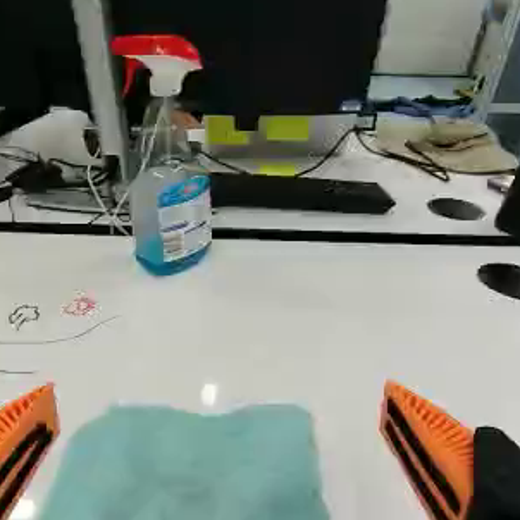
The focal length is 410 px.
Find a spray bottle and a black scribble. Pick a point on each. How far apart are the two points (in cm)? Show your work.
Spray bottle: at (169, 195), depth ≈ 48.8 cm
Black scribble: at (104, 322), depth ≈ 46.6 cm
Gap in the image plane ≈ 16.7 cm
Depth gap = 48.8 - 46.6 = 2.2 cm
Total distance = √(gap in the image plane² + depth gap²) = √(16.7² + 2.2²) = 16.8 cm
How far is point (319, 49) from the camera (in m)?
0.607
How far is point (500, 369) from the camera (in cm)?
40.4
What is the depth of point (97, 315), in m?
0.477
